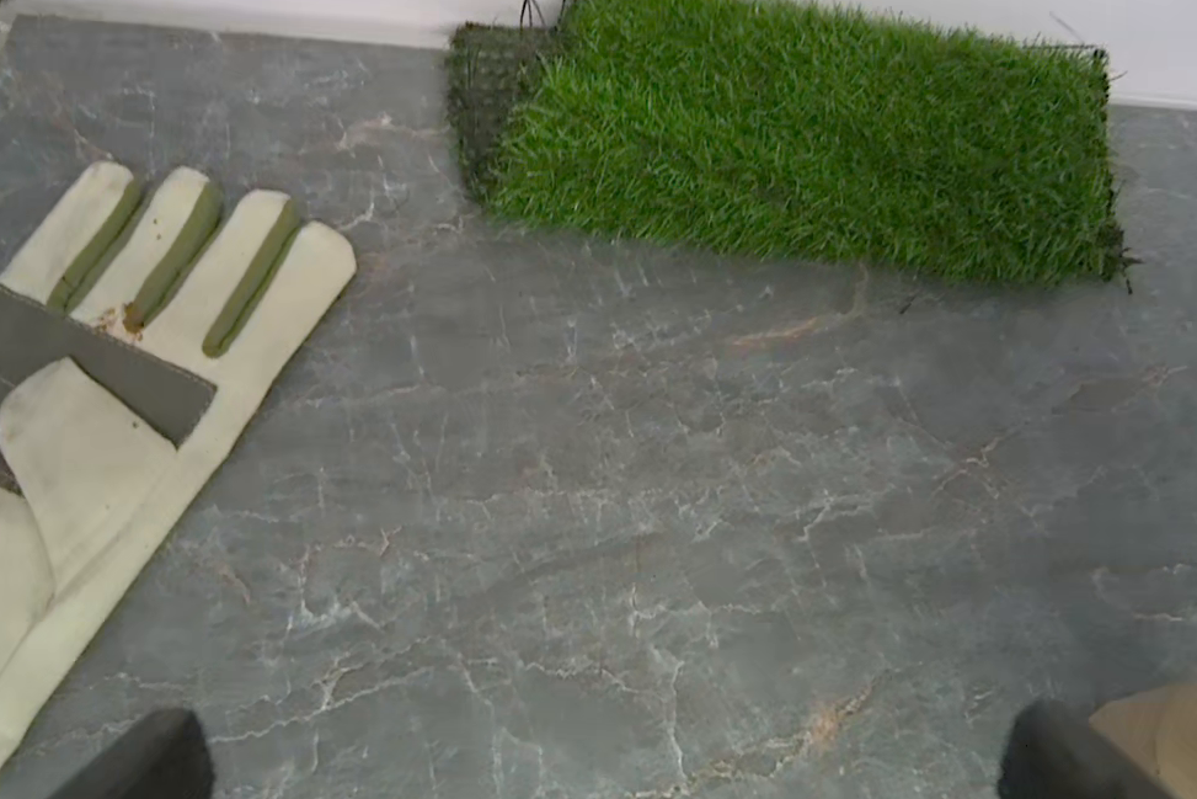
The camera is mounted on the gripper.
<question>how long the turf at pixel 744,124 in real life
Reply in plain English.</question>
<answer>around 37.8 centimetres</answer>
